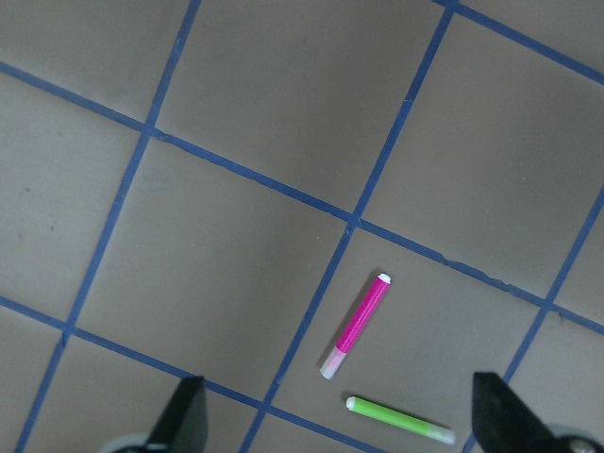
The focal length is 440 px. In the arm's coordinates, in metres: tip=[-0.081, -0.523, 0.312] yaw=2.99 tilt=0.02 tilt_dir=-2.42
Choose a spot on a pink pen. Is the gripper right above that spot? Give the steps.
Pink pen: at (378, 290)
Spot straight below the gripper: (311, 252)
Offset right in the image ≈ 0.072 m
Offset up in the image ≈ -0.042 m
Image right, in the arm's axes = (cos(yaw), sin(yaw)) = (cos(2.99), sin(2.99)) = (-0.989, 0.151)
Image up, in the arm's axes = (-sin(yaw), cos(yaw)) = (-0.151, -0.989)
Move = offset right × image right + offset up × image up = 0.072 × (-0.989, 0.151) + (-0.042) × (-0.151, -0.989) = (-0.065, 0.052) m
Goal = tip + move = (-0.081, -0.523) + (-0.065, 0.052) = (-0.146, -0.471) m
Length of the move = √((-0.065)² + 0.052²) = 0.083 m
Lined up (within 0.02 m)? 0.083 ≥ 0.02, so no
